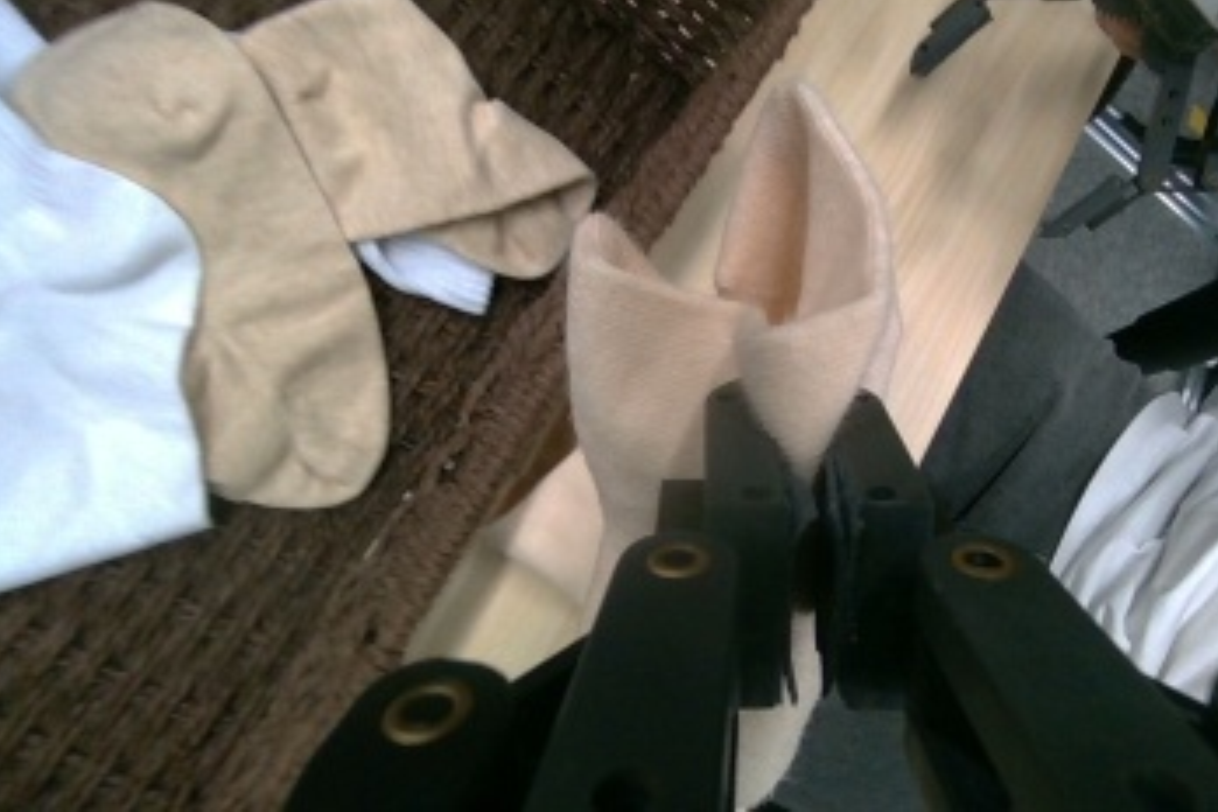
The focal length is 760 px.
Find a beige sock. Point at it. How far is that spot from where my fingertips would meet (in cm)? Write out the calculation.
Where the fingertips would meet: pixel (779, 443), depth ≈ 11.4 cm
Beige sock: pixel (145, 96), depth ≈ 22.6 cm
Ahead = object depth - fingertip depth = 22.6 - 11.4 = 11.2 cm
Right of the fingertips ≈ -18.0 cm
Down from the fingertips ≈ -9.6 cm
Straight-line distance = sqrt(ahead^2 + right^2 + down^2) = sqrt(11.2^2 + (-18.0)^2 + (-9.6)^2) = 23.3 cm
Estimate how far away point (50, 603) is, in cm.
23.1
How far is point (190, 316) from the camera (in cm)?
24.0
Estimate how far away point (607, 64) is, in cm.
31.1
